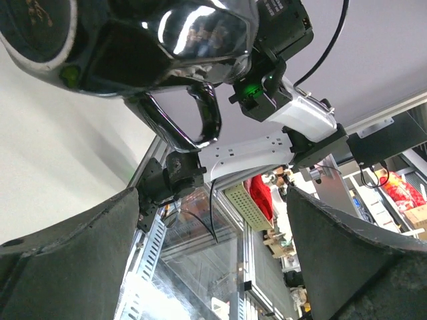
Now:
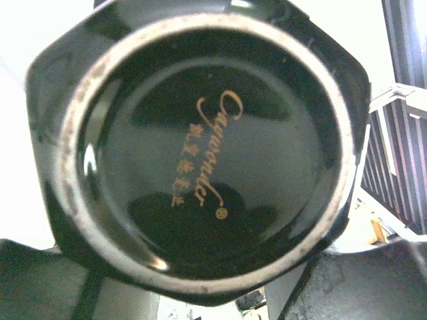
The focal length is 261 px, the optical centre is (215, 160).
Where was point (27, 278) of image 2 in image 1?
on the gripper
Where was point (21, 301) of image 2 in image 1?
on the gripper
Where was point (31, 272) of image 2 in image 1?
on the gripper
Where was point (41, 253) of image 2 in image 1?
on the gripper
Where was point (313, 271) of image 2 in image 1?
on the gripper
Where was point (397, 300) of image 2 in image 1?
on the gripper
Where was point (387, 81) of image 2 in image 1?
out of view
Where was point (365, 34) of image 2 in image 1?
out of view
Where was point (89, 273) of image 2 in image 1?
on the gripper
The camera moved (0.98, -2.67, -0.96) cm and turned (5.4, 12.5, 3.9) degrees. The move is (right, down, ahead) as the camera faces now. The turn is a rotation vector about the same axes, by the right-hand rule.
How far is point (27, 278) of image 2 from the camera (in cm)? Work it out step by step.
In image 1: it moves with the camera, so can't triangulate
Estimated depth: about 3.9 cm
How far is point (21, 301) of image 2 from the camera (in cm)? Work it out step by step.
In image 1: it moves with the camera, so can't triangulate
Estimated depth: about 3.8 cm
